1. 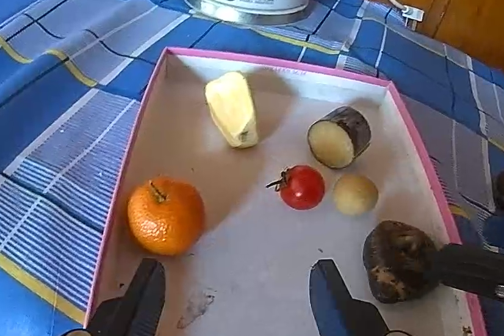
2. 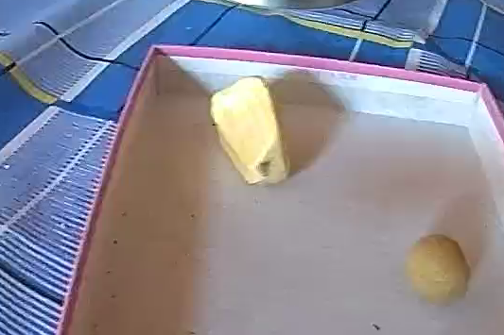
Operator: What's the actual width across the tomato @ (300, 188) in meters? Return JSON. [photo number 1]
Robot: {"value_m": 0.029}
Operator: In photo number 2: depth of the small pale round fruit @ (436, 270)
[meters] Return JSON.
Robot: {"value_m": 0.218}
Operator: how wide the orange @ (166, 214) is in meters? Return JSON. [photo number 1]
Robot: {"value_m": 0.038}
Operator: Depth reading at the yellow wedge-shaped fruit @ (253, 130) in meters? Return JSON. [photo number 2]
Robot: {"value_m": 0.255}
